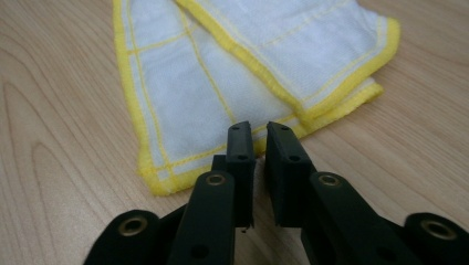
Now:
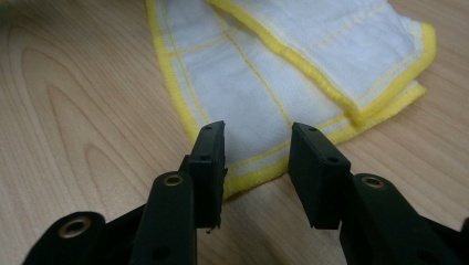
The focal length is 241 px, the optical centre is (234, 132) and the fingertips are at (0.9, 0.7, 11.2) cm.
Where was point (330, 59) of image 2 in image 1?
[282, 56]
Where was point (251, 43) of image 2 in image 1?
[205, 40]
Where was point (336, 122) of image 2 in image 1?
[285, 121]
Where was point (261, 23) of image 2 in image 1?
[215, 20]
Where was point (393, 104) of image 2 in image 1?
[346, 103]
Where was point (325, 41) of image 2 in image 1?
[280, 38]
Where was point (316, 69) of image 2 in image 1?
[264, 67]
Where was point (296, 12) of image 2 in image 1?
[252, 8]
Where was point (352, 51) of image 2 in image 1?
[307, 48]
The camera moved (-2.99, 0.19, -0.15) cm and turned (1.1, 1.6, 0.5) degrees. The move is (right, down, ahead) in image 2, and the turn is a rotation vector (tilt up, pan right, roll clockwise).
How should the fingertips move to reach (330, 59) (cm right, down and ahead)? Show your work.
Match in image 1: (282, 56)
Lens distortion: small
Without the rotation = (282, 56) rotated by (-1.1, -1.6, -0.5) degrees = (274, 61)
Shift in x = 274 − 330 = -56 px
Pixels from centre = 274 − 234 = 40 px
Depth = (focal length × move right − pixels from centre × move ahead) / shift = (241 × (-2.99) − 40 × (-0.15)) / (-56) = (-720.59 − (-6)) / (-56) = -714.59 / (-56) = 12.8 cm
Right of the camera = (x − centre x) × depth / focal length = (330 − 234) × 12.8 / 241 = 5.1 cm
Down from the camera = (y − centre y) × depth / focal length = (59 − 132) × 12.8 / 241 = -3.9 cm
Offset = (right, down, depth) − fingertips = (5.1, -3.9, 12.8) − (0.9, 0.7, 11.2) = (4.2, -4.6, 1.6) cm
Is that point where the fingertips would close? no
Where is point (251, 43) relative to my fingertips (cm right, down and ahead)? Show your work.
Match in image 1: (205, 40)
Lens distortion: small
Without the rotation = (205, 40) rotated by (-1.1, -1.6, -0.5) degrees = (198, 45)
Shift in x = 198 − 251 = -53 px
Pixels from centre = 198 − 234 = -36 px
Depth = (focal length × move right − pixels from centre × move ahead) / shift = (241 × (-2.99) − (-36) × (-0.15)) / (-53) = (-720.59 − 5.4) / (-53) = -725.99 / (-53) = 13.7 cm
Right of the camera = (x − centre x) × depth / focal length = (251 − 234) × 13.7 / 241 = 1.0 cm
Down from the camera = (y − centre y) × depth / focal length = (43 − 132) × 13.7 / 241 = -5.1 cm
Offset = (right, down, depth) − fingertips = (1.0, -5.1, 13.7) − (0.9, 0.7, 11.2) = (0.1, -5.8, 2.5) cm
Is that point where the fingertips would close? no
